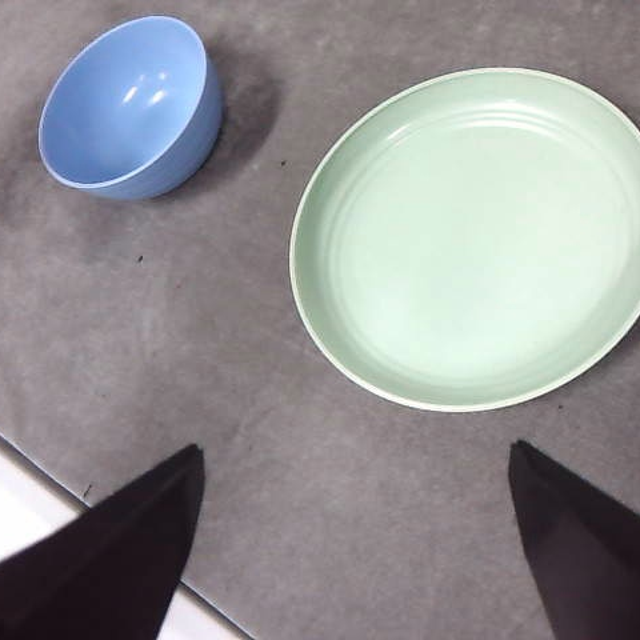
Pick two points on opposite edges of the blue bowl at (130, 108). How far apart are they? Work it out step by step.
True size ≈ 13.1 cm
Edges: (43, 108), (222, 108)
Size in the image = 222 − 43 = 179 px
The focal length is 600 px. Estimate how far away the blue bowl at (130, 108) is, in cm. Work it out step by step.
Depth = focal length × true size / size in the image = 600 × 13.1 / 179 = 43.9 cm
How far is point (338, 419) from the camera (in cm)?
34.2
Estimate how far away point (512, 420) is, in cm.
31.0
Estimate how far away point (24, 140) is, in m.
0.518
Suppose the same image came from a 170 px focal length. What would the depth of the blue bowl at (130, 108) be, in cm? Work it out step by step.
Depth = focal length × true size / size in the image = 170 × 13.1 / 179 = 12.4 cm
